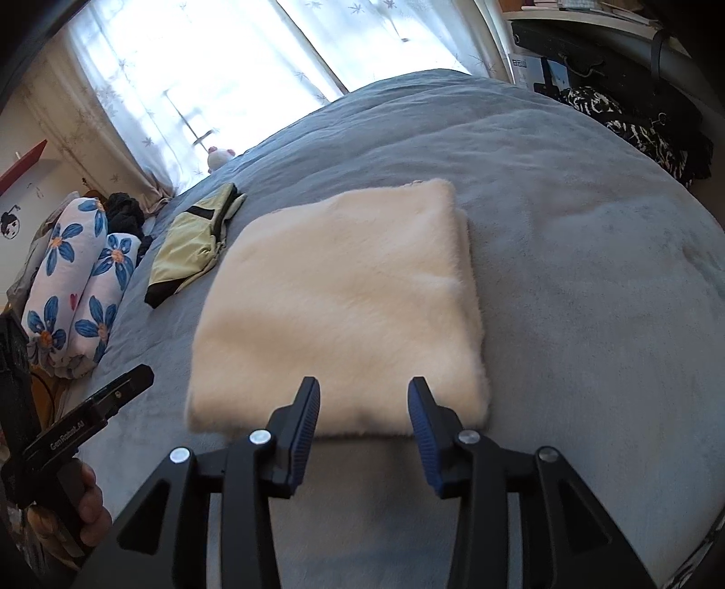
Operator: Tell me the distance from the camera to point 287,504.
Robot: In camera coordinates, point 287,504 has a depth of 17.5 centimetres.
Operator: Could you estimate how far point 177,486 is from the camera?
Robot: From where the picture was taken, point 177,486 is about 5.1 centimetres away.
Operator: how far away is point 201,196 from the camera in this shot
Robot: In camera coordinates, point 201,196 has a depth of 86.1 centimetres.
Operator: I'd like to know the distance between point 201,196 and point 287,504.
Robot: The estimated distance from point 287,504 to point 201,196 is 106.5 centimetres.
Operator: What's the distance to point 498,123 from the camera position?
Robot: In this image, the depth of point 498,123 is roughly 38.7 centimetres.
